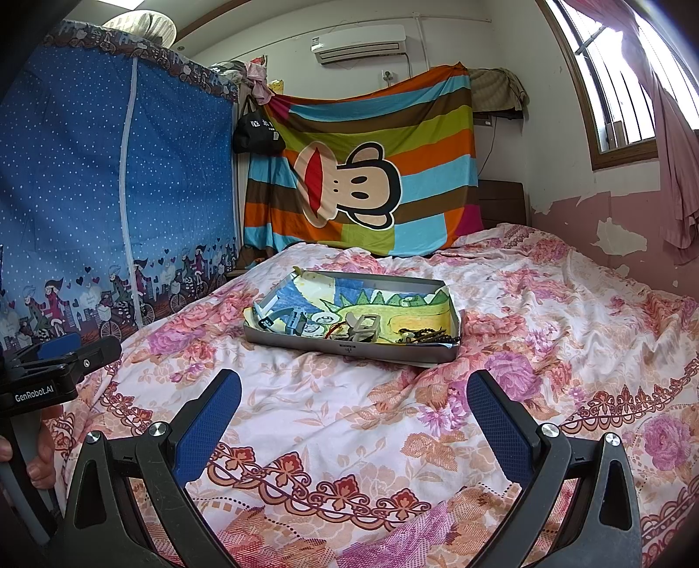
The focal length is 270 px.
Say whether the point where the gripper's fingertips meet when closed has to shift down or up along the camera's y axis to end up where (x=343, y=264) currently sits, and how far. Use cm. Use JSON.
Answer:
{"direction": "up", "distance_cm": 12.1}

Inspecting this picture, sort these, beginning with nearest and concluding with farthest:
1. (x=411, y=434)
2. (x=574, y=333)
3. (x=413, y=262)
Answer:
(x=411, y=434) < (x=574, y=333) < (x=413, y=262)

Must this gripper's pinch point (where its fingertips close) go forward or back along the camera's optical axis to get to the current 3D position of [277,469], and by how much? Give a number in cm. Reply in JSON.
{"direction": "forward", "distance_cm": 4.1}

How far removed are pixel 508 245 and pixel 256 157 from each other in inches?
64.25

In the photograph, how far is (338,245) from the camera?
4.245 feet

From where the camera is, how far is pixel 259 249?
5.001 ft

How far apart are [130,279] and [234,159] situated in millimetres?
972

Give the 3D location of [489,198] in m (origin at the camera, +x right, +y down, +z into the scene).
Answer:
(0.980, -0.680, 1.628)

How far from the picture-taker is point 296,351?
406 millimetres

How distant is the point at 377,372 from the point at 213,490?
0.885 feet

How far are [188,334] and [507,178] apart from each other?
2.126 meters

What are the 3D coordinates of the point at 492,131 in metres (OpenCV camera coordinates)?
(1.079, -1.253, 1.565)

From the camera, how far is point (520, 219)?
1621mm

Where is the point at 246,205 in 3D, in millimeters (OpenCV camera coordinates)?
(-655, -563, 1529)

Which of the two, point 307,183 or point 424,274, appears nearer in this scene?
point 424,274

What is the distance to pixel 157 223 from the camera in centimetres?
84.0

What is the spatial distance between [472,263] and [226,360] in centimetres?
93.5

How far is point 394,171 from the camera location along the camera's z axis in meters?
1.601

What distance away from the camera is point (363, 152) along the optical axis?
1.623 meters

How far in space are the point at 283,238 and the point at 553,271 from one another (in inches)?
53.58

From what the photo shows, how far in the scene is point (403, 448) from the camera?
21.1cm

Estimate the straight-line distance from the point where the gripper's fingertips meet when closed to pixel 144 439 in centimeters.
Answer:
9.9

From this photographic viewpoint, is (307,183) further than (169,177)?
Yes

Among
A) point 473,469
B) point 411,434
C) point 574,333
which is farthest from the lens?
point 574,333

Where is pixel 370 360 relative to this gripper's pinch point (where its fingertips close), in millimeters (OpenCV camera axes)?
(27, 61, 263)

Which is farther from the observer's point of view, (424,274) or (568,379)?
(424,274)

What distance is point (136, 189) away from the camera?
71.4 cm
